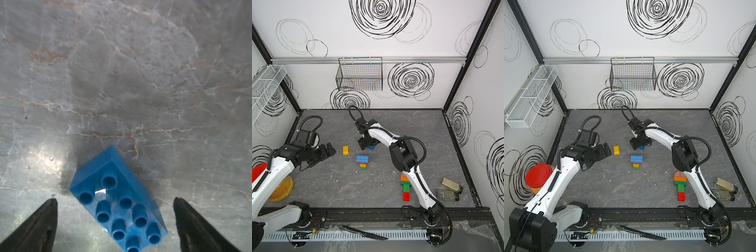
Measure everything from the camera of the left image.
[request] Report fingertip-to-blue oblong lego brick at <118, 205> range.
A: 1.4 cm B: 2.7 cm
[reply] A
